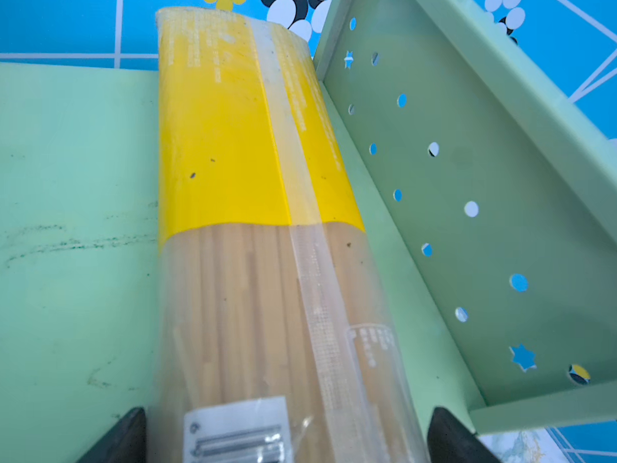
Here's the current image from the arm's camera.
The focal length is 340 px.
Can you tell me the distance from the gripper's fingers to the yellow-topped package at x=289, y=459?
1.9 cm

